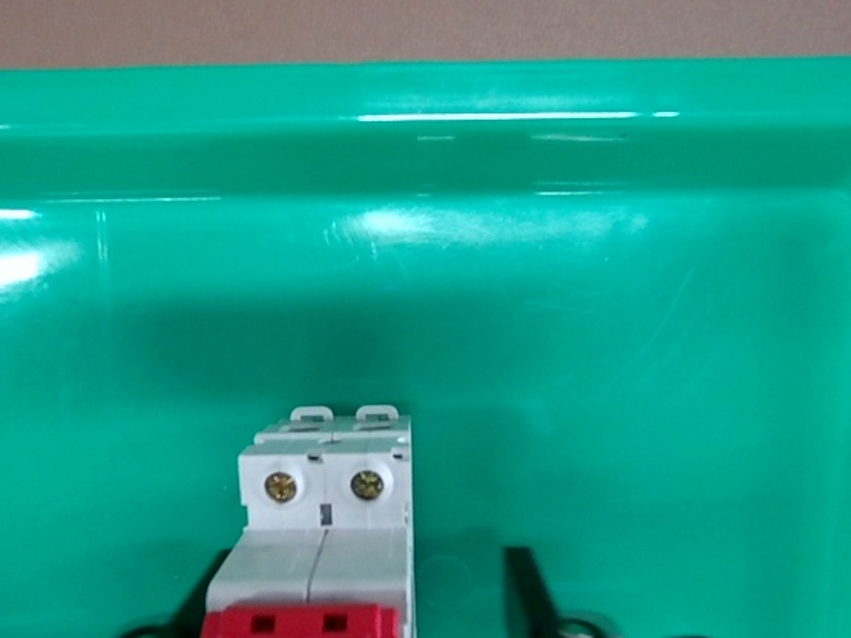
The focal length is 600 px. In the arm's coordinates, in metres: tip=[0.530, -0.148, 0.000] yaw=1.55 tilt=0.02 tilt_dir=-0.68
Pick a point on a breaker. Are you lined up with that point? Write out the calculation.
Breaker: pixel (322, 537)
Where the gripper would land: (377, 560)
Gap right in the image ≈ -0.008 m
Gap up in the image ≈ 0.027 m
Image right, in the arm's axes = (cos(yaw), sin(yaw)) = (cos(1.55), sin(1.55)) = (0.021, 1.000)
Image up, in the arm's axes = (-sin(yaw), cos(yaw)) = (-1.000, 0.021)
Move = gap right × image right + gap up × image up = -0.008 × (0.021, 1.000) + 0.027 × (-1.000, 0.021) = (-0.027, -0.007) m
Target = tip + move = (0.530, -0.148) + (-0.027, -0.007) = (0.503, -0.155) m
Distance to move = √((-0.027)² + (-0.007)²) = 0.028 m
Lined up (within 0.02 m)? 0.028 ≥ 0.02, so no
